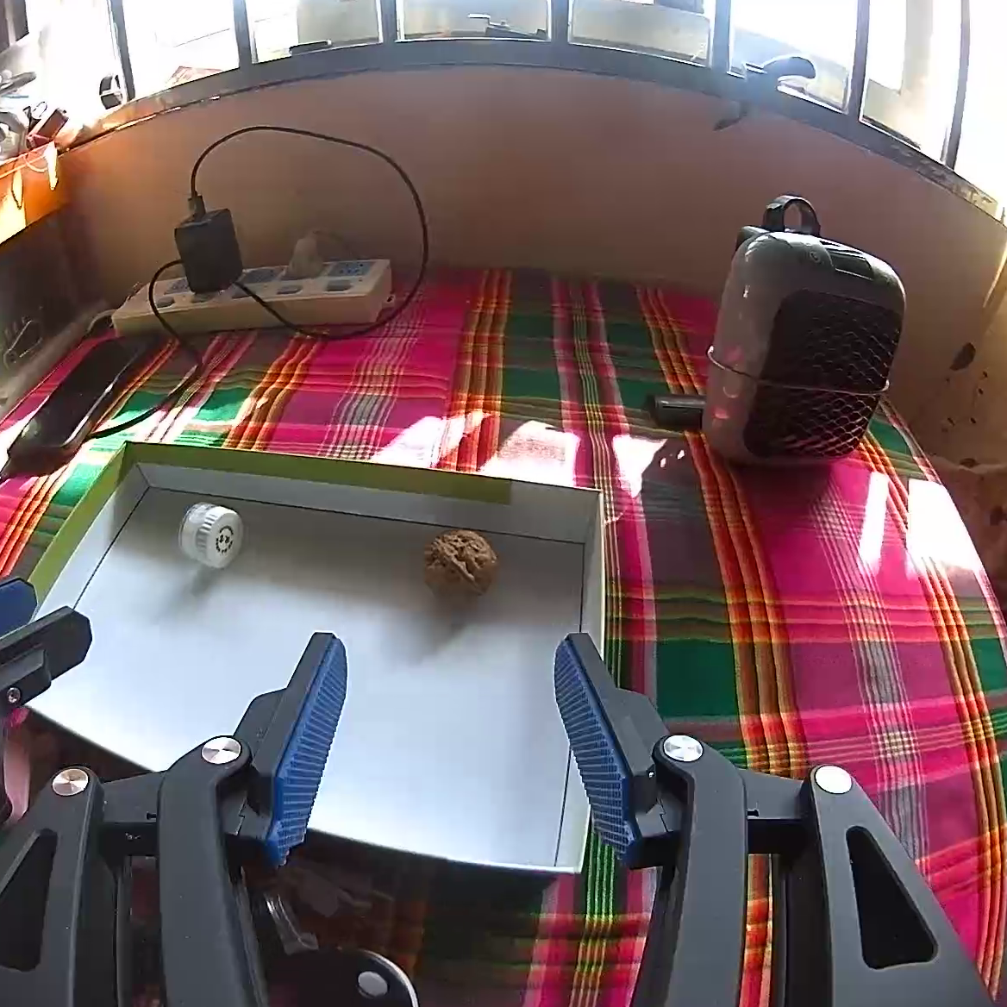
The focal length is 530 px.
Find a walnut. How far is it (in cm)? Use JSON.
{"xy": [460, 563], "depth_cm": 20.1}
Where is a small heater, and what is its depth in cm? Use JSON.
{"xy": [810, 318], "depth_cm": 19.3}
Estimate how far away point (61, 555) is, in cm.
20.3
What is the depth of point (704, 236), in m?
0.387
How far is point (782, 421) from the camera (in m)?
0.232
